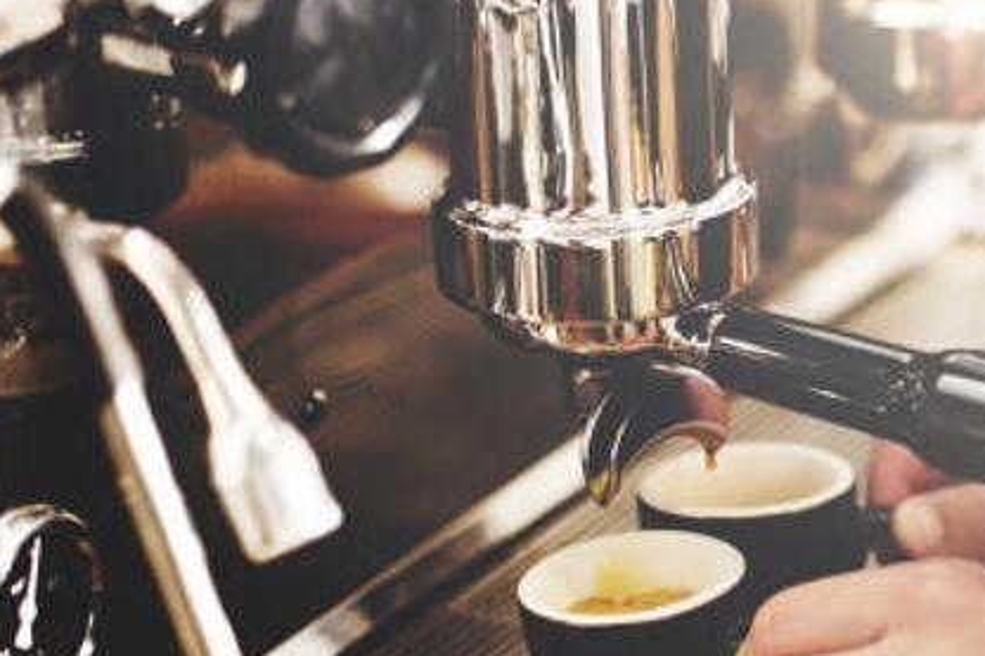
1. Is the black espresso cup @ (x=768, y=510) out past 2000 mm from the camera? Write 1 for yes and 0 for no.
0
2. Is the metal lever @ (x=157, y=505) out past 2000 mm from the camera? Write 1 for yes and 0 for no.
0
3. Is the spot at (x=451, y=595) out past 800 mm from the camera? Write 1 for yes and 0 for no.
1
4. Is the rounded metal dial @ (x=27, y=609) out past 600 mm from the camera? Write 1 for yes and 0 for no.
1
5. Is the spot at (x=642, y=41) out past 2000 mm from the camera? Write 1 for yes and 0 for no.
0
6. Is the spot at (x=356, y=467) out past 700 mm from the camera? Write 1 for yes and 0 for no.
1
